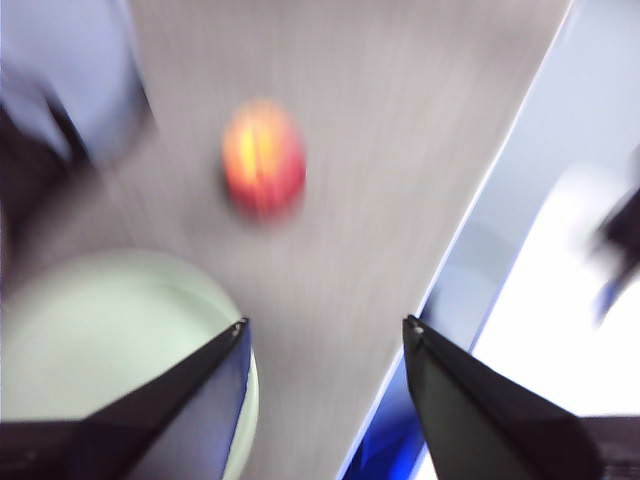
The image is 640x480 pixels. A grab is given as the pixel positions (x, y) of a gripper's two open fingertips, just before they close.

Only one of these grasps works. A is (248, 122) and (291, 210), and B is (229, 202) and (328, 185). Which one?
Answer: A

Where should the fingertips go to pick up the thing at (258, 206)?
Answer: [[214, 175], [313, 165]]

